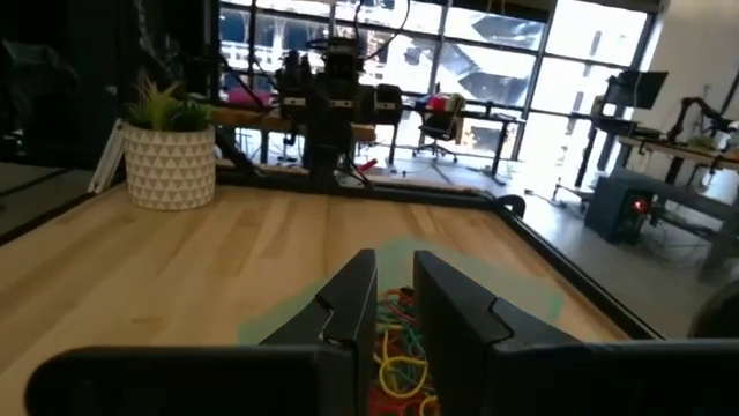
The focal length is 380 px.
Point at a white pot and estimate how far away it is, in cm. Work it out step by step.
Position in the image: (170, 157)
Endpoints: (169, 132), (169, 209)
Apparent size = 209 − 132 = 77 px
Actual size ≈ 11.8 cm
Distance = focal length × actual size / apparent size = 380 × 11.8 / 77 = 58.2 cm
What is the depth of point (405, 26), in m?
4.387
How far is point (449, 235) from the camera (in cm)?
64.5
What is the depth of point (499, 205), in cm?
79.2
